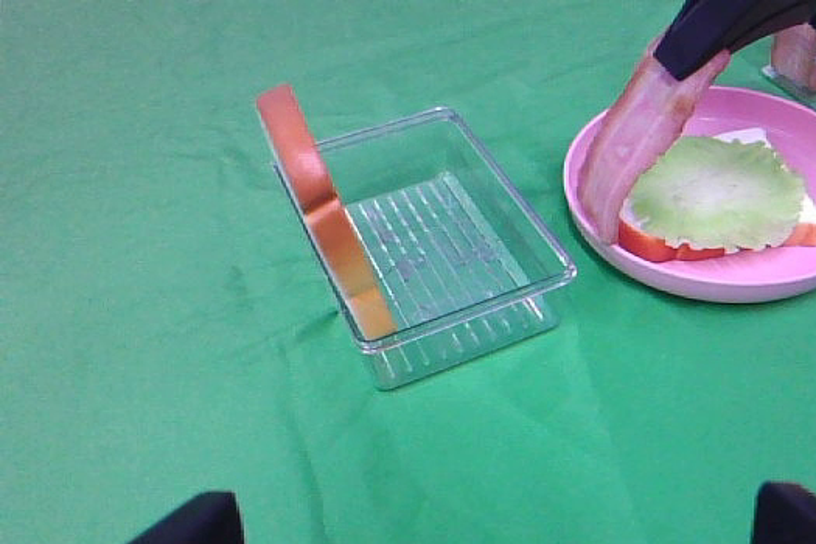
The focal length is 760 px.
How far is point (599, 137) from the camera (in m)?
0.47
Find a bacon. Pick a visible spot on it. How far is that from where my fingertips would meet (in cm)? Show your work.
Where the fingertips would meet: pixel (493, 540), depth ~ 12.1 cm
Bacon: pixel (644, 123), depth ~ 43.8 cm
Forward = object depth - fingertip depth = 43.8 - 12.1 = 31.7 cm
Right of the fingertips ~ 8.5 cm
Down from the fingertips ~ -15.5 cm
Distance = sqrt(forward**2 + right**2 + down**2) = sqrt(31.7**2 + 8.5**2 + (-15.5)**2) = 36.3 cm
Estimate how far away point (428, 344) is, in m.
0.45
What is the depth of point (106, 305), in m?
0.50
